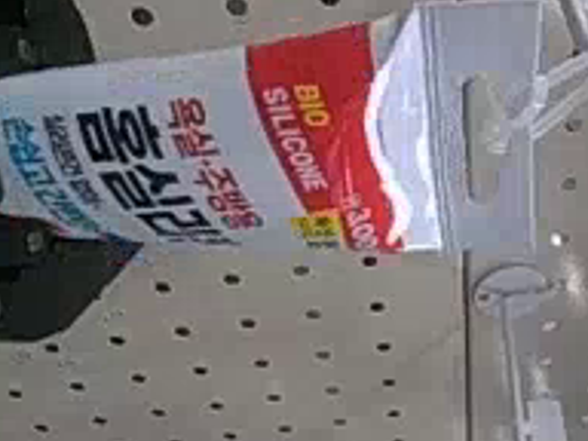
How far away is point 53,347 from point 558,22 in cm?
25.3

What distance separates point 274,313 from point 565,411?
7.09 inches

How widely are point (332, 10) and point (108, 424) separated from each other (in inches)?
9.76

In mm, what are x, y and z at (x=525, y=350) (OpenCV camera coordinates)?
(115, 65, 319)

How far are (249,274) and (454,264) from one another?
0.086 metres

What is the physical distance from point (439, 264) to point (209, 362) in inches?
4.69

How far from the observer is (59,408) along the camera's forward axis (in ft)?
1.144

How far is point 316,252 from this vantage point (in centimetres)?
28.1

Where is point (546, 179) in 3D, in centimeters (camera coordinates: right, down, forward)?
(9.8, -1.6, 24.7)

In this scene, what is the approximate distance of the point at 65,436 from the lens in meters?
0.365

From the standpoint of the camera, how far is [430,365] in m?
0.326

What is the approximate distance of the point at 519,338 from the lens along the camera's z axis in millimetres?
312

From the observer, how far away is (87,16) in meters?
0.214

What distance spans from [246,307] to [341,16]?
14.0cm

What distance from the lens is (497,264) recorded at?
0.279m

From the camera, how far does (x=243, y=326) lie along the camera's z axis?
30.7 centimetres

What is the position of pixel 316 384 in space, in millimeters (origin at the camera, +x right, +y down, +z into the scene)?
(13, 81, 335)

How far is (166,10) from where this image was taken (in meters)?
0.211
